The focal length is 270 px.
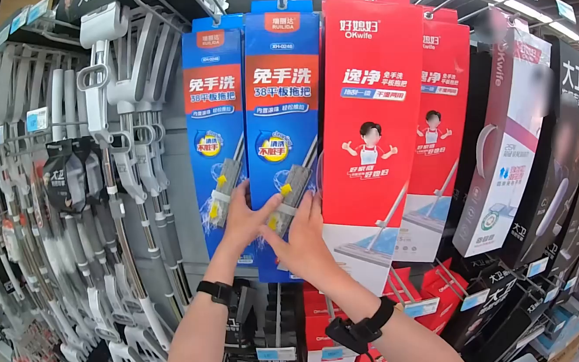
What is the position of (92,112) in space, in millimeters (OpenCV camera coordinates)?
(-412, -133, 434)

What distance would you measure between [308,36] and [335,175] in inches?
9.26

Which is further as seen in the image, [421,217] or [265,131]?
[421,217]

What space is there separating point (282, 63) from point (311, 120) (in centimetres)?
11.2

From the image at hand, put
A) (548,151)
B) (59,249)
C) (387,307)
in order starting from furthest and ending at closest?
1. (59,249)
2. (548,151)
3. (387,307)

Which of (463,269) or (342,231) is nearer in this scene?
(342,231)

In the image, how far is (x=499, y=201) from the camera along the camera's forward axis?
43.4 centimetres

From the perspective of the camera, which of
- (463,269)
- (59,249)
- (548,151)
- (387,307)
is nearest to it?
(387,307)

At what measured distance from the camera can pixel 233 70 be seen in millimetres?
496

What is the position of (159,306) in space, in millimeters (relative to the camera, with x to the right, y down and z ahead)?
(-506, 489, 873)

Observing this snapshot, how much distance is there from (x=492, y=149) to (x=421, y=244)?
12.06 inches

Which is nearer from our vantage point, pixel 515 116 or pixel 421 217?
pixel 515 116

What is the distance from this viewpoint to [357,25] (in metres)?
0.316

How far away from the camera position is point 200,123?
0.539 metres

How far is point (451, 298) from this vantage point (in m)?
0.639

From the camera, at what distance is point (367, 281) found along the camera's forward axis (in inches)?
32.82

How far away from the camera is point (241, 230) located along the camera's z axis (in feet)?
1.515

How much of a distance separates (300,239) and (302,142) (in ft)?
0.576

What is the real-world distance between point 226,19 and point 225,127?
0.252 metres

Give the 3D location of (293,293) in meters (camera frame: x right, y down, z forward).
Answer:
(0.010, 0.370, 0.835)

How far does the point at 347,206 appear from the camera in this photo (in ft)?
1.483

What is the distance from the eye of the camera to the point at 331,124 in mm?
392

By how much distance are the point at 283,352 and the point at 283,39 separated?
2.024 feet
